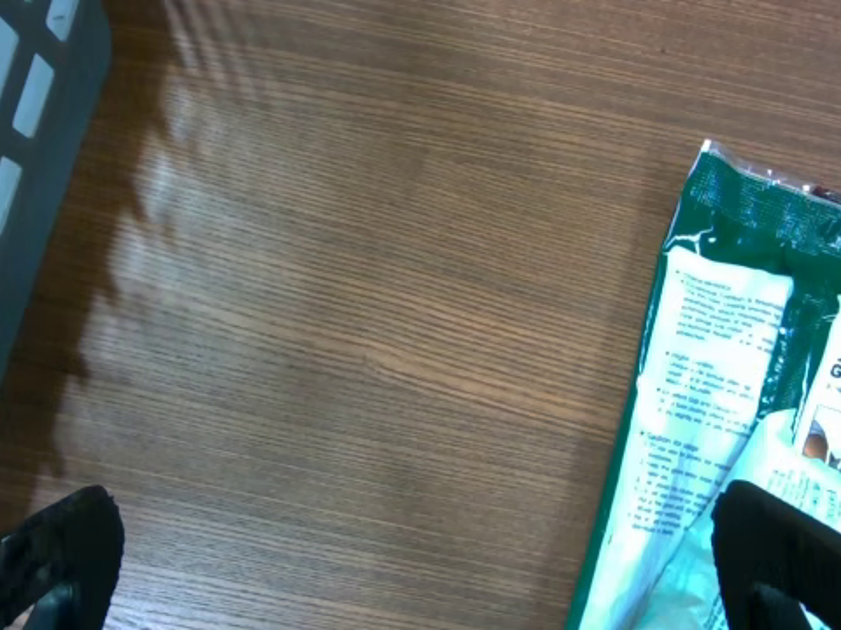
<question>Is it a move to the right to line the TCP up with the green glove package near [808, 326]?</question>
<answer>yes</answer>
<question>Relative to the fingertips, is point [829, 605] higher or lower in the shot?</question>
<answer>lower</answer>
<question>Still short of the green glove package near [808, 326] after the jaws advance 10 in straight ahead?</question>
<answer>no</answer>
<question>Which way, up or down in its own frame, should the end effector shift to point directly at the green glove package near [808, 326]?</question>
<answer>down</answer>
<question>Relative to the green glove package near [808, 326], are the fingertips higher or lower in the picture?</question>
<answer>lower</answer>
